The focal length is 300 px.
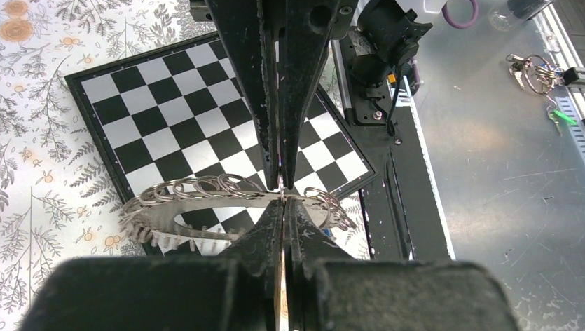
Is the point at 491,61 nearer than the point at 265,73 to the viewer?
No

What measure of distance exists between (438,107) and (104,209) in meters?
0.54

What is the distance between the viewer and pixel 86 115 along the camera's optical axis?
1.227 ft

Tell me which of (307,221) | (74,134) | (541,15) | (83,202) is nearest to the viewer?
(307,221)

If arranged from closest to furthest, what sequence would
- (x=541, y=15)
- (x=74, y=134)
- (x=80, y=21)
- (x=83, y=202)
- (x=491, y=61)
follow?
(x=83, y=202) → (x=74, y=134) → (x=80, y=21) → (x=491, y=61) → (x=541, y=15)

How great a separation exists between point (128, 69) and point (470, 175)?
0.54 m

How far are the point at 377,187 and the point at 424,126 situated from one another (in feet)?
0.49

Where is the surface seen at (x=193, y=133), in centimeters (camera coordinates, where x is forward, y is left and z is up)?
(39.6, 13.1, 4.2)

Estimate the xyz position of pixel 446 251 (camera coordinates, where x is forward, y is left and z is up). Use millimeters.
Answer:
(433, -224, -125)

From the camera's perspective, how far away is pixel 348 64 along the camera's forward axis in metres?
0.51

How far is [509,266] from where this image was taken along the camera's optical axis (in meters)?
0.45

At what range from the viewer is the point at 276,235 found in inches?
3.91

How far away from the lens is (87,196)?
1.184 feet

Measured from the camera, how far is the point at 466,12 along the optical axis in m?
0.64

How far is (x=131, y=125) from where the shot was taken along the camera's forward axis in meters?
0.38

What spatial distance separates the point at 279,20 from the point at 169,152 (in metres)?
0.32

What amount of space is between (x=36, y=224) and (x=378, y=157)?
45.0 centimetres

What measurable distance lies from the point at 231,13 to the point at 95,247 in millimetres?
354

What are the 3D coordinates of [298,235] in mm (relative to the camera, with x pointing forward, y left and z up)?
(94, -2, -22)

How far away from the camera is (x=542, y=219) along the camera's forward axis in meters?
0.49

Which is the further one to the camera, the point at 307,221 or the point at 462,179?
the point at 462,179

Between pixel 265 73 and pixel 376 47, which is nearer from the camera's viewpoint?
pixel 265 73

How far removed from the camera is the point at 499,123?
54.6 cm
